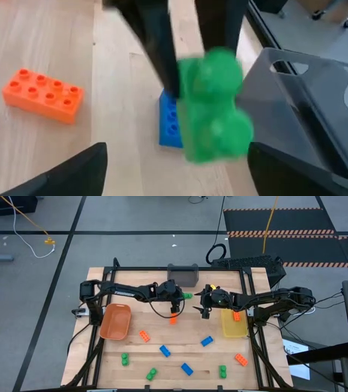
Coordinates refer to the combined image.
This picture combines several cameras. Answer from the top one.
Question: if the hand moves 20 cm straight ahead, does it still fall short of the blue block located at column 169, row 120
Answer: No.

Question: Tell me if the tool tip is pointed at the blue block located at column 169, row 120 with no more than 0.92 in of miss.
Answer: No.

